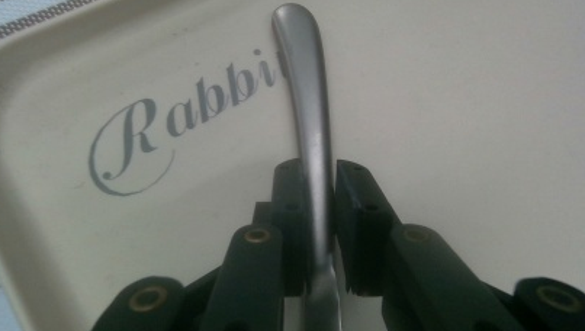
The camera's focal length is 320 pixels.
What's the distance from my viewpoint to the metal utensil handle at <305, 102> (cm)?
10.5 centimetres

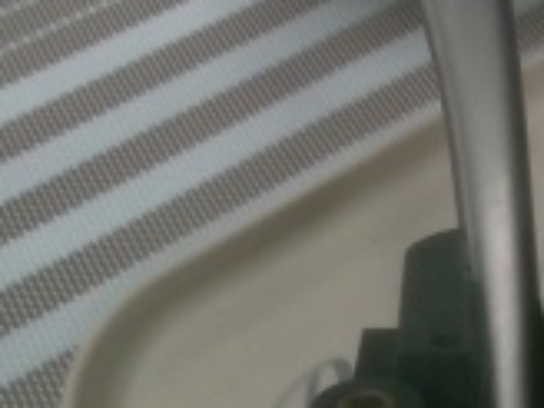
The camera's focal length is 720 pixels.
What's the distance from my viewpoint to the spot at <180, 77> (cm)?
21.1 centimetres

